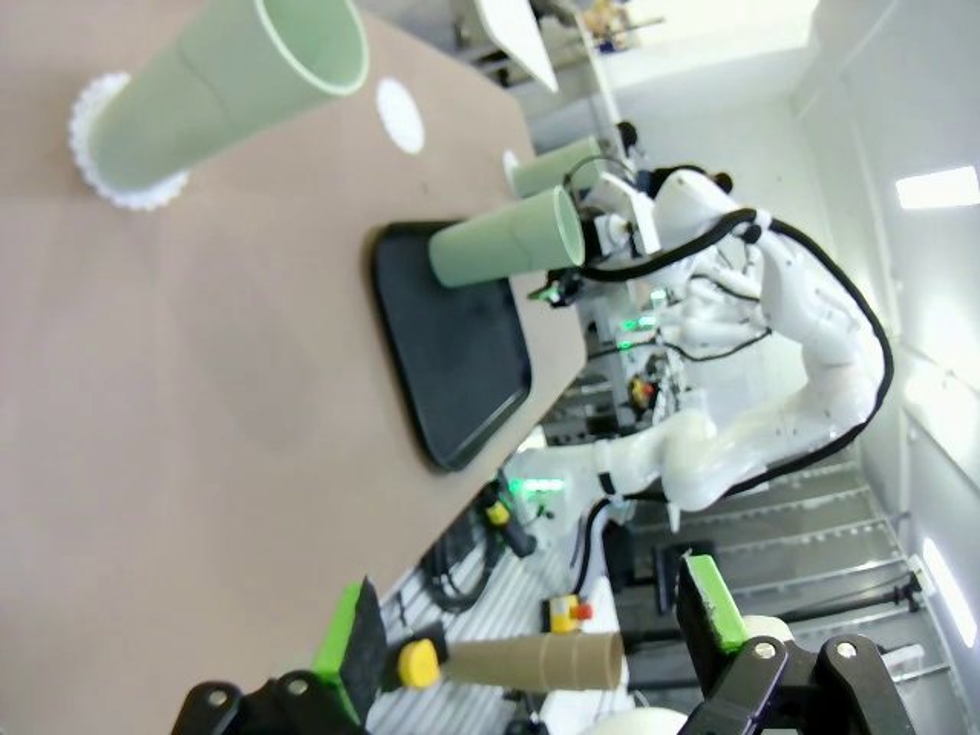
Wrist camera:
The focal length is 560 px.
To fit around the cup at column 536, row 233, the fingers should spread 6.9cm.
The z-distance from the camera to the cup at column 536, row 233 is 55.2cm.
Measured along its longest side, the cup at column 536, row 233 is about 17.1cm.
